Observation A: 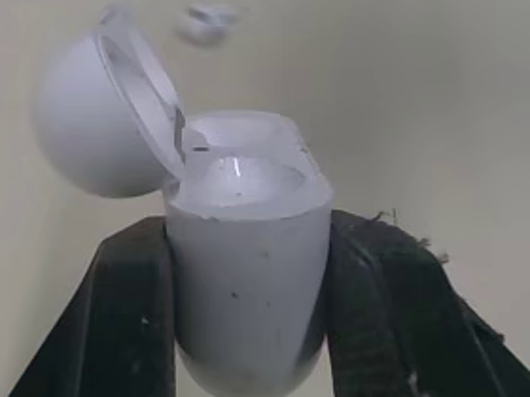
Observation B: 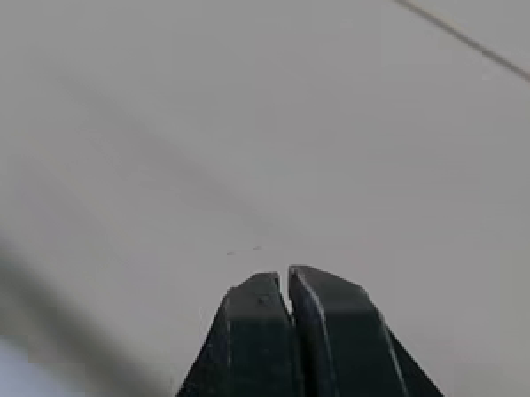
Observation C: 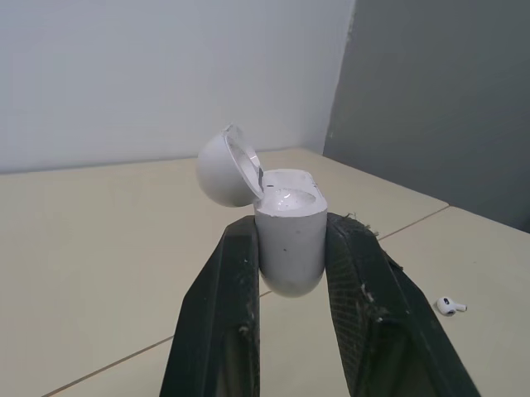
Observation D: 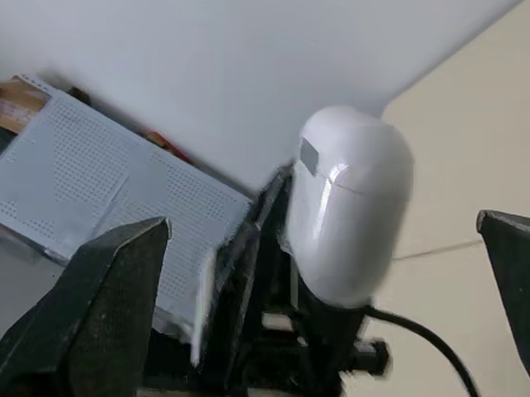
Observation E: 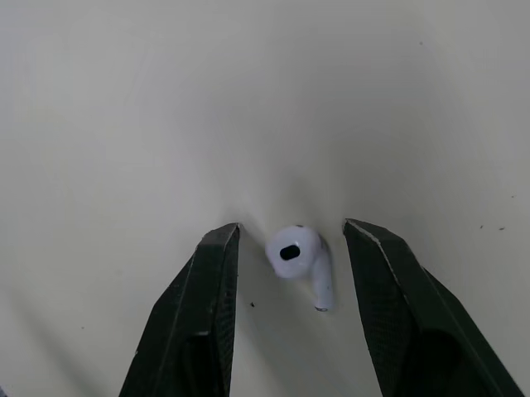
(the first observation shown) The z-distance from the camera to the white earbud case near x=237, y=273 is 8cm.
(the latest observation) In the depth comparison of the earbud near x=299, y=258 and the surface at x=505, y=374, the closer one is the surface at x=505, y=374.
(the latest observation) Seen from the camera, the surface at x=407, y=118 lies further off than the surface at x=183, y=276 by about 2cm.
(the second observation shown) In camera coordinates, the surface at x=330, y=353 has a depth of 7cm.
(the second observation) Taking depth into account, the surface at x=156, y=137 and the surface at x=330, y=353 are 19cm apart.
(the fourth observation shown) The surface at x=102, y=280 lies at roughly 7cm from the camera.
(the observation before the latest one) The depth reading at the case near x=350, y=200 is 10cm.
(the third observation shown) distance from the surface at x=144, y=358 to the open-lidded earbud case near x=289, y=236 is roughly 20cm
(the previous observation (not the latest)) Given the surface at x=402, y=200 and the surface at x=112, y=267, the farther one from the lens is the surface at x=402, y=200.
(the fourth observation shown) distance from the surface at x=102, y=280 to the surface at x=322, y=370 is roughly 10cm
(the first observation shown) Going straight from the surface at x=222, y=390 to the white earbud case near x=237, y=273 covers 2cm.
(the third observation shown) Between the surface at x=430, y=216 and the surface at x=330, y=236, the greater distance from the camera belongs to the surface at x=430, y=216.
